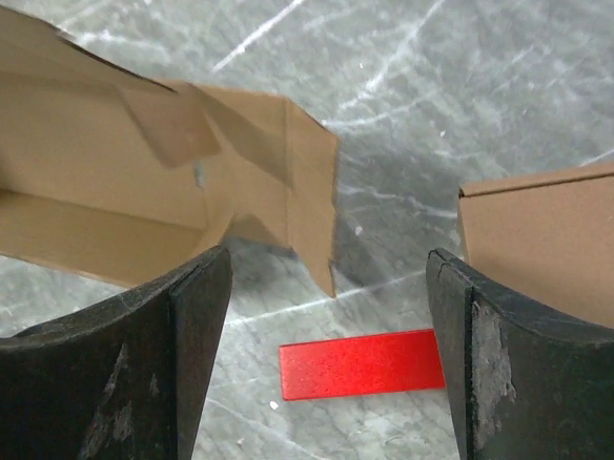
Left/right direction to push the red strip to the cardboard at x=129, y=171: left.
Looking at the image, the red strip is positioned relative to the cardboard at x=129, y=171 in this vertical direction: down.
